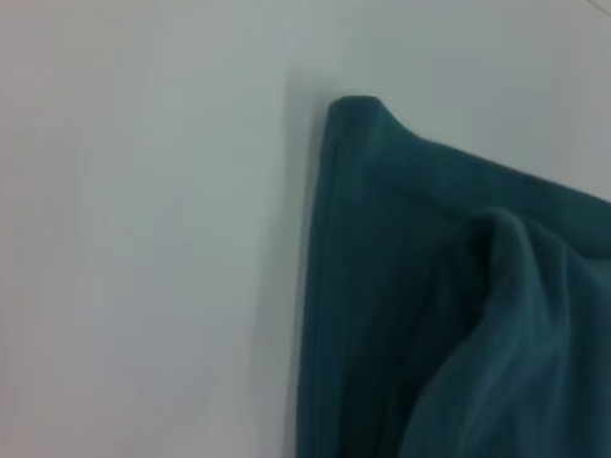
In camera coordinates, the tabletop seen at [75, 219] has a depth of 19cm.
Measured from the camera, the closer of the spot at pixel [505, 113] and the spot at pixel [586, 354] is the spot at pixel [586, 354].
The z-distance from the camera to the spot at pixel [599, 403] is 23cm.
